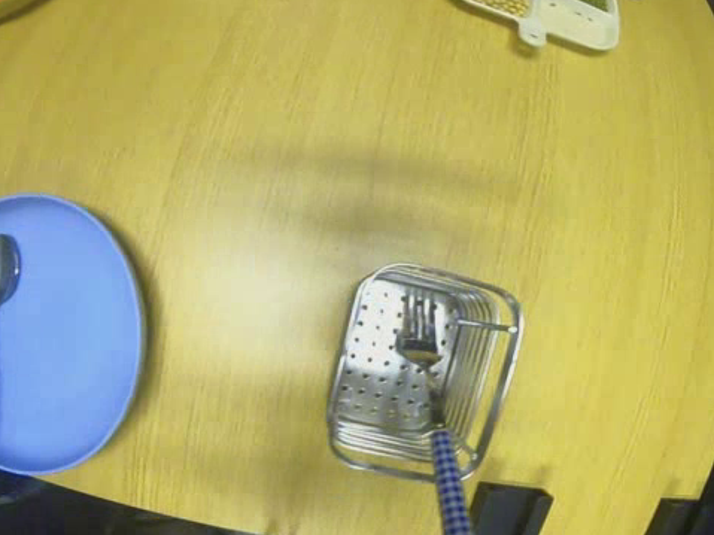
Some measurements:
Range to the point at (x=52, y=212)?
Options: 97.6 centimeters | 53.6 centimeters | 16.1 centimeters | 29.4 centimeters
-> 29.4 centimeters
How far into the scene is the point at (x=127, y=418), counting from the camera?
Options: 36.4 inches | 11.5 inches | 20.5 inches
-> 11.5 inches
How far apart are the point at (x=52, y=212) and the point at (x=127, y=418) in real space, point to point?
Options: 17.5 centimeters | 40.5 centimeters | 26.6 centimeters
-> 17.5 centimeters
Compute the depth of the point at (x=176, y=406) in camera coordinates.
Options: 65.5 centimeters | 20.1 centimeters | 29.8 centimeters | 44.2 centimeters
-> 29.8 centimeters
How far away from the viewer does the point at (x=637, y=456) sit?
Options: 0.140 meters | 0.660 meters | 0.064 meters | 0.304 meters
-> 0.304 meters
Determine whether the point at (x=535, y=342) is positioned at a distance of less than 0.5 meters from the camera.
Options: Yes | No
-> Yes
